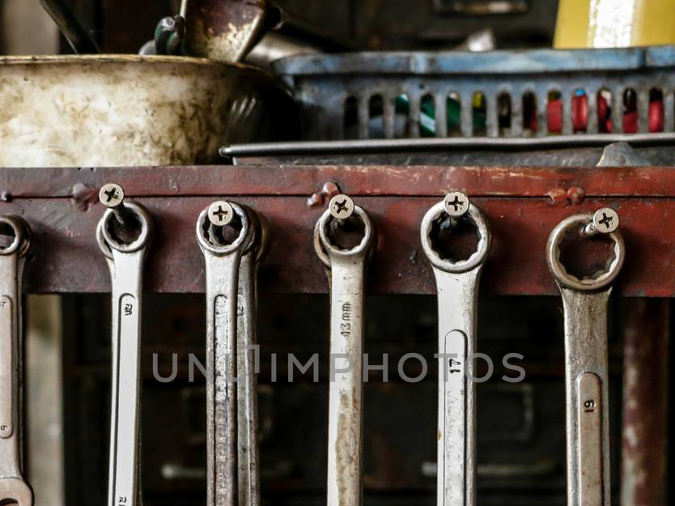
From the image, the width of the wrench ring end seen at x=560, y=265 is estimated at 1.1in.
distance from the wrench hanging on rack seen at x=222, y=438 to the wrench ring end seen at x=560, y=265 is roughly 5.5in
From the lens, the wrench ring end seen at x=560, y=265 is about 19.5in away.
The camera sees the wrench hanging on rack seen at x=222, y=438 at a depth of 20.0in.
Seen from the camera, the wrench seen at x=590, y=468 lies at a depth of 19.2in.
